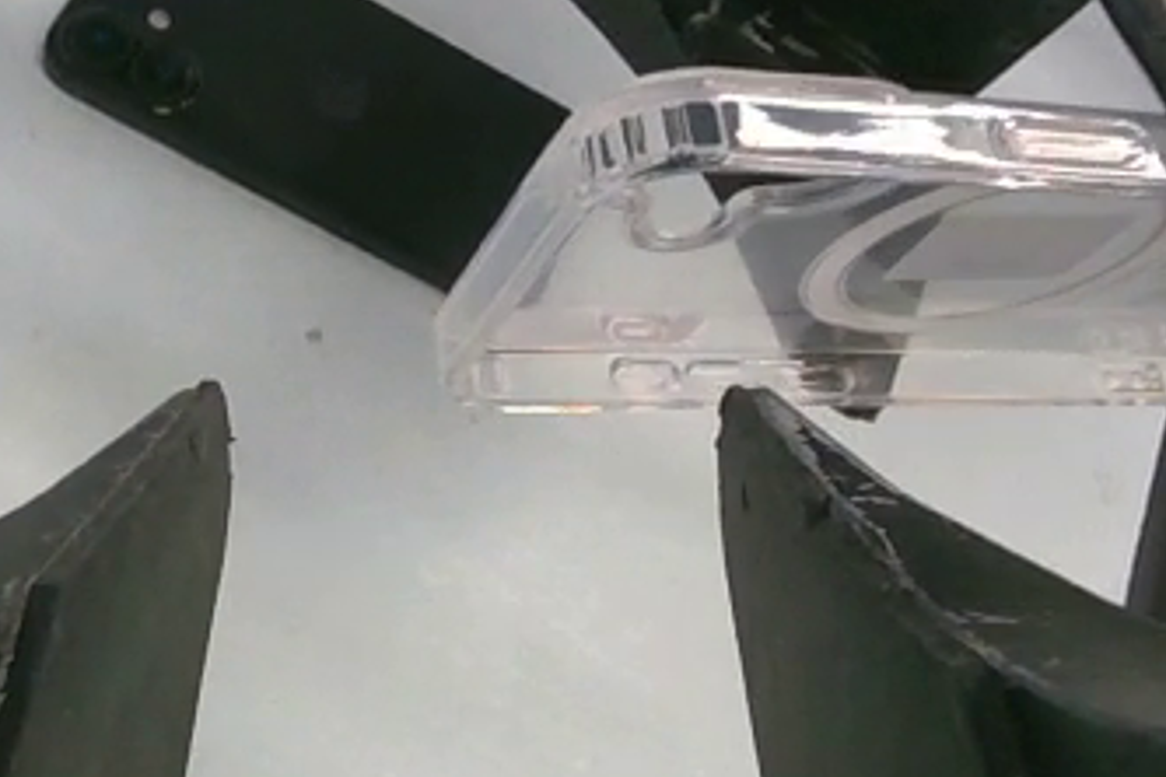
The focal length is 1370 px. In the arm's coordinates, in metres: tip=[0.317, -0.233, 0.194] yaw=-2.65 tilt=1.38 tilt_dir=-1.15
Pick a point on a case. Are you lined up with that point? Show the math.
Case: pixel (856, 243)
Going straight down, the gripper lands at: (204, 699)
Error right in the image ≈ 0.050 m
Error up in the image ≈ 0.027 m
Image right, in the arm's axes = (cos(yaw), sin(yaw)) = (cos(-2.65), sin(-2.65)) = (-0.882, -0.472)
Image up, in the arm's axes = (-sin(yaw), cos(yaw)) = (0.472, -0.882)
Move = error right × image right + error up × image up = 0.050 × (-0.882, -0.472) + 0.027 × (0.472, -0.882) = (-0.031, -0.047) m
Goal = tip + move = (0.317, -0.233) + (-0.031, -0.047) = (0.286, -0.280) m
Length of the move = √((-0.031)² + (-0.047)²) = 0.056 m
Lined up (within 0.02 m)? 0.056 ≥ 0.02, so no
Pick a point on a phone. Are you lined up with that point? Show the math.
Phone: pixel (204, 40)
Going straight down, the gripper lands at: (204, 699)
Error right in the image ≈ -0.016 m
Error up in the image ≈ 0.169 m
Image right, in the arm's axes = (cos(yaw), sin(yaw)) = (cos(-2.65), sin(-2.65)) = (-0.882, -0.472)
Image up, in the arm's axes = (-sin(yaw), cos(yaw)) = (0.472, -0.882)
Move = error right × image right + error up × image up = -0.016 × (-0.882, -0.472) + 0.169 × (0.472, -0.882) = (0.094, -0.142) m
Goal = tip + move = (0.317, -0.233) + (0.094, -0.142) = (0.411, -0.375) m
Length of the move = √(0.094² + (-0.142)²) = 0.170 m
Lined up (within 0.02 m)? 0.170 ≥ 0.02, so no
